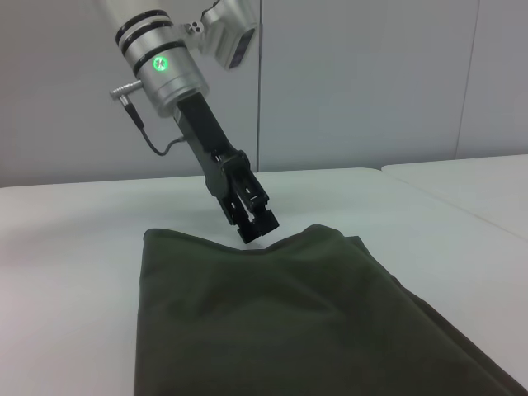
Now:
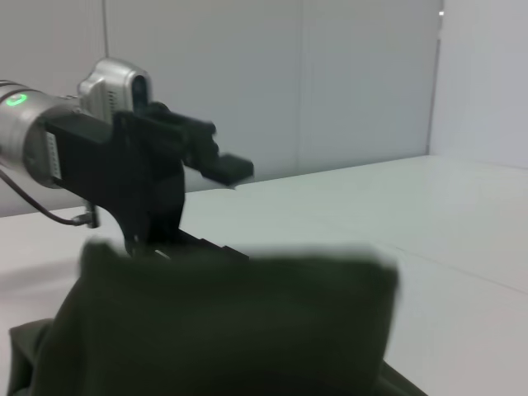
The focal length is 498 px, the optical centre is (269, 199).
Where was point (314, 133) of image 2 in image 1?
[483, 111]
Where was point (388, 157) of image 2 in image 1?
out of view
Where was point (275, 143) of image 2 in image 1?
[434, 121]
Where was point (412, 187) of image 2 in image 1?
out of view
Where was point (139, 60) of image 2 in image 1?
[294, 22]
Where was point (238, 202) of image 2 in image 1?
[384, 186]
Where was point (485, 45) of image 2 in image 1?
out of view
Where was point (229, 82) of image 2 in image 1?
[390, 48]
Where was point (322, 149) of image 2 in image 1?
[489, 131]
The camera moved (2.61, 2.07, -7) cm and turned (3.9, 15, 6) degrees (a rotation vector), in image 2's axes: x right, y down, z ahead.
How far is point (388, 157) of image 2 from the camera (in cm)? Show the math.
In image 1: out of view, so can't triangulate
Depth ≈ 121.7 cm
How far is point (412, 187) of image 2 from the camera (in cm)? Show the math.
In image 1: out of view, so can't triangulate
Depth ≈ 92.3 cm
